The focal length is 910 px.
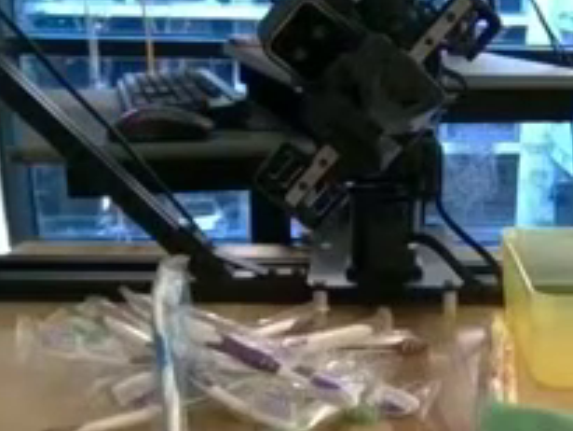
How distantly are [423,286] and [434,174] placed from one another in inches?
3.58

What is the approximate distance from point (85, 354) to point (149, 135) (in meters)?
0.590

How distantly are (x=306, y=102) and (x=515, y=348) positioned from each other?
231 millimetres

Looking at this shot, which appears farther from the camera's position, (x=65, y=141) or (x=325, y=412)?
(x=65, y=141)

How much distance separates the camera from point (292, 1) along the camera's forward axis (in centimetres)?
58.2

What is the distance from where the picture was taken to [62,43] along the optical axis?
386.0 centimetres

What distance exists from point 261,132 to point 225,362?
67.5cm

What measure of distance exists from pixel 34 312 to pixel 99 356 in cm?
17.4

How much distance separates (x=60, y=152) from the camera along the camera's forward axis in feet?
2.476

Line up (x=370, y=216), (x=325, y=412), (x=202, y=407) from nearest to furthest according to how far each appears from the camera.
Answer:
(x=325, y=412) < (x=202, y=407) < (x=370, y=216)

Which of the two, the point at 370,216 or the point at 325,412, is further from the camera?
the point at 370,216

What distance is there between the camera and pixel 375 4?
579 millimetres

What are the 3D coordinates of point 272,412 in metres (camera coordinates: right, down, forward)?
(-0.007, 0.110, 0.508)

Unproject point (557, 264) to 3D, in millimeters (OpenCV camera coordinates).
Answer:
(223, 39, 723)

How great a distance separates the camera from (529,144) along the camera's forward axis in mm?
3551

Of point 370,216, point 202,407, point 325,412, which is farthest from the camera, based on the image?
point 370,216

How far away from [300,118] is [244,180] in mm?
550

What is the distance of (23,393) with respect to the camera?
59.3 cm

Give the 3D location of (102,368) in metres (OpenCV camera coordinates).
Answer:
(-0.113, 0.097, 0.593)

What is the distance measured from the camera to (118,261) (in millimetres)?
811

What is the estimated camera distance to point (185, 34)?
3.775m

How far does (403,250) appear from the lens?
29.14 inches
